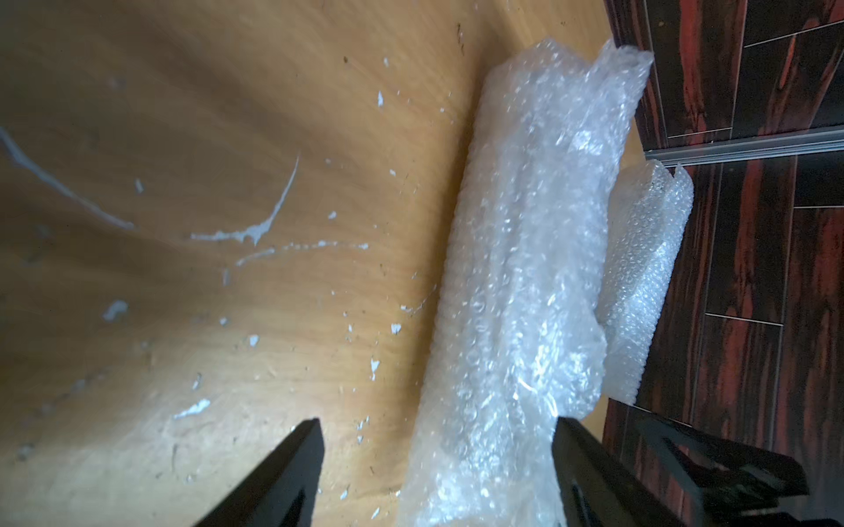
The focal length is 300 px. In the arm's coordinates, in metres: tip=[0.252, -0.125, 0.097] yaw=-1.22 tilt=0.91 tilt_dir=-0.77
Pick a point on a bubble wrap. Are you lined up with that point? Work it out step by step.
Bubble wrap: pixel (514, 372)
Spot straight below the gripper: (298, 355)
Gap right in the image ≈ 0.089 m
Gap up in the image ≈ -0.018 m
Image right, in the arm's axes = (cos(yaw), sin(yaw)) = (cos(-1.22), sin(-1.22)) = (0.344, -0.939)
Image up, in the arm's axes = (-sin(yaw), cos(yaw)) = (0.939, 0.344)
Move = gap right × image right + gap up × image up = 0.089 × (0.344, -0.939) + (-0.018) × (0.939, 0.344) = (0.014, -0.090) m
Goal = tip + move = (0.252, -0.125) + (0.014, -0.090) = (0.266, -0.215) m
Length of the move = √(0.014² + (-0.090)²) = 0.091 m
Lined up (within 0.02 m)? 0.091 ≥ 0.02, so no
